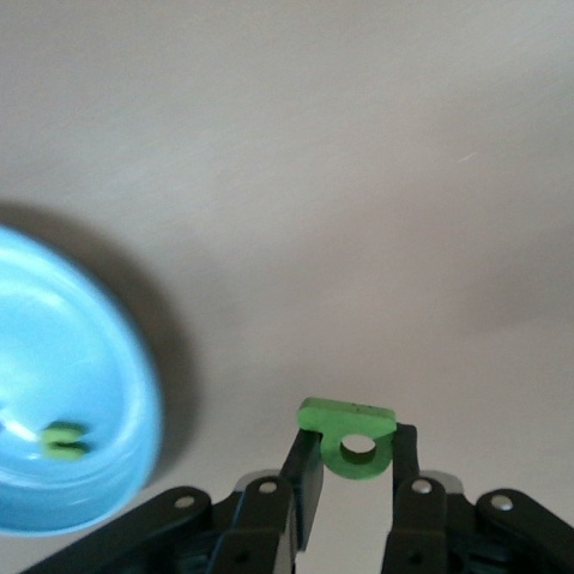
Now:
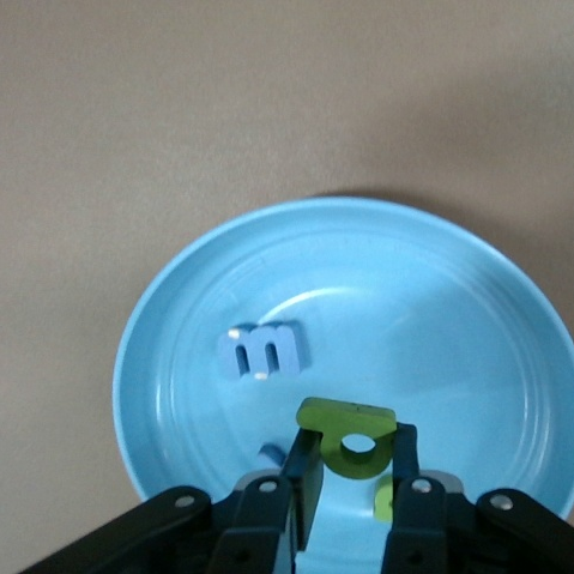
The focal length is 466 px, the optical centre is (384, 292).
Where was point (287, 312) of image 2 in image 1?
out of view
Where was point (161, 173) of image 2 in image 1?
out of view
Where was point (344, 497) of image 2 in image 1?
[25, 442]
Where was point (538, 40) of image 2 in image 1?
[85, 86]
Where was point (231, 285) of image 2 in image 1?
out of view
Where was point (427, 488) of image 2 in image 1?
on the gripper
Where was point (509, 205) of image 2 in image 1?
[97, 213]
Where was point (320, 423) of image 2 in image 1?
moved
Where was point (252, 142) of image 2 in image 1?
out of view
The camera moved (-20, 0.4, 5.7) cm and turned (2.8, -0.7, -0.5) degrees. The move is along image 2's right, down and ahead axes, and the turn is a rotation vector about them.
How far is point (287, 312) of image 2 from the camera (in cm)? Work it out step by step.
In image 1: out of view, so can't triangulate
Depth by eye ≈ 20.2 cm
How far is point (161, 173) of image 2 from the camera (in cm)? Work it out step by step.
In image 1: out of view, so can't triangulate
Depth by eye ≈ 19.5 cm
